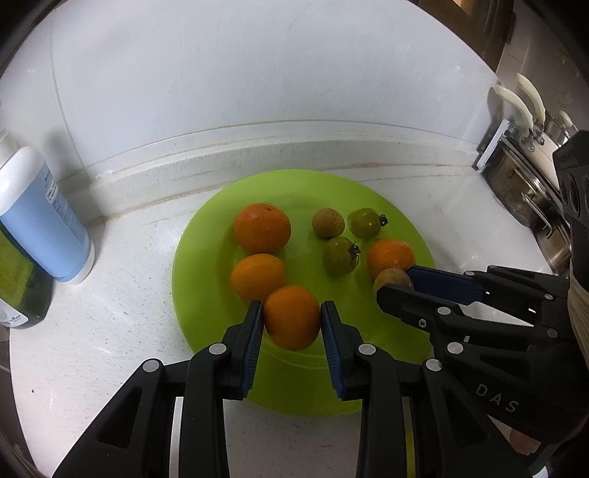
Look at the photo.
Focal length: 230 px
camera depth of the point at column 180, row 255	156mm.
depth reading for the point at column 106, row 312	138mm.
Distance (the point at column 311, row 118, the point at column 342, row 342)	229mm.
the point at column 167, row 116/the point at column 311, row 118 closer to camera	The point at column 167, row 116.
closest between the point at column 342, row 342 and the point at column 370, row 83	The point at column 342, row 342.
estimated depth of the point at column 229, row 146	204mm.
Euclidean the point at column 180, row 255–the point at column 229, row 146	120mm.
